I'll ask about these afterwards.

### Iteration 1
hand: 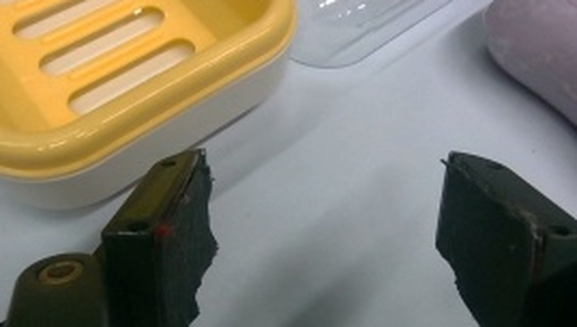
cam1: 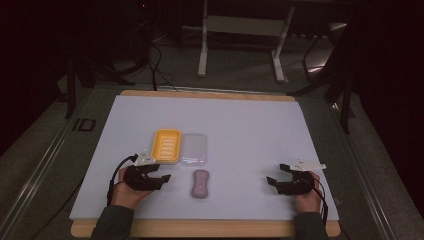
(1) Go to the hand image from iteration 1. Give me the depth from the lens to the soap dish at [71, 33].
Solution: That's 0.147m.

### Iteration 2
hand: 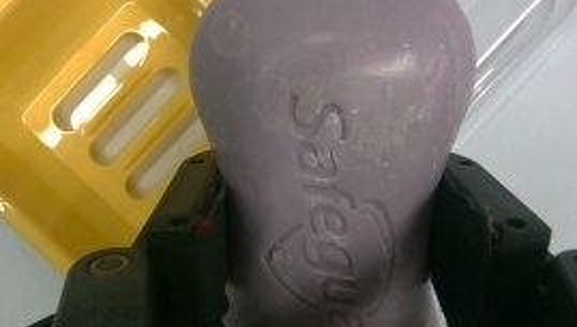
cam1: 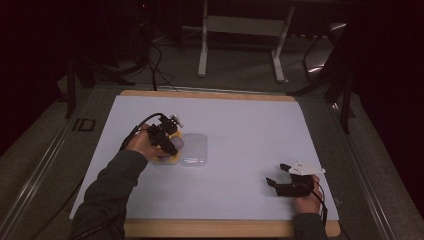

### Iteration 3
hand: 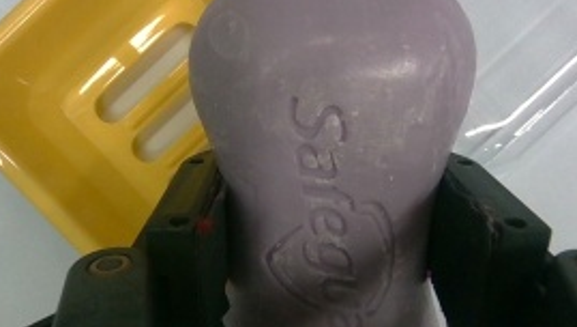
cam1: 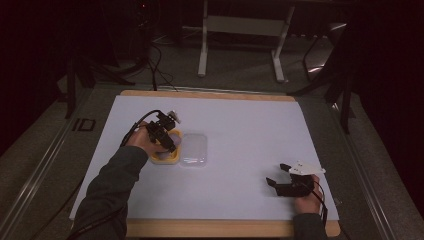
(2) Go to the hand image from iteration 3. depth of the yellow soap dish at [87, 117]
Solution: Estimated at 0.151m.
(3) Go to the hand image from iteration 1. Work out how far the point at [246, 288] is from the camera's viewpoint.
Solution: About 0.126m from the camera.
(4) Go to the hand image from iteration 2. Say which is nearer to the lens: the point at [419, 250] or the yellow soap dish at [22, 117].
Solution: Looks like the point at [419, 250].
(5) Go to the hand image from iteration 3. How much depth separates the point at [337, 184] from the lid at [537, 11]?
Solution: The lid at [537, 11] sits 0.085m further back.
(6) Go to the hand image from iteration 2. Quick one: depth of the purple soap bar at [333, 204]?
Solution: Looks like 0.080m.
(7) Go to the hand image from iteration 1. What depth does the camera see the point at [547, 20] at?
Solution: It's 0.149m away.
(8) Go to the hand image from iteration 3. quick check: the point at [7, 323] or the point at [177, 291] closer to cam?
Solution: The nearer one is the point at [177, 291].
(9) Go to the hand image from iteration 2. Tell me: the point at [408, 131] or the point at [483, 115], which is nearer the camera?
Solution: The point at [408, 131] is closer to the camera.
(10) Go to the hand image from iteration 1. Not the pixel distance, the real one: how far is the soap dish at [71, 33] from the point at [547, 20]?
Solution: Around 0.151m, point to point.
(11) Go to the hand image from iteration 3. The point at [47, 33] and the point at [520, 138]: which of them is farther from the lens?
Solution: It's the point at [520, 138].
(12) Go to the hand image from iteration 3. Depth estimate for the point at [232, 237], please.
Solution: Maybe 0.089m.
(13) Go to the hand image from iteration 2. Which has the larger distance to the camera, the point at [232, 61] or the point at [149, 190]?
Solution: The point at [149, 190] is further.
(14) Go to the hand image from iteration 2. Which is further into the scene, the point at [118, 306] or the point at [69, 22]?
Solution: The point at [69, 22] is further away.
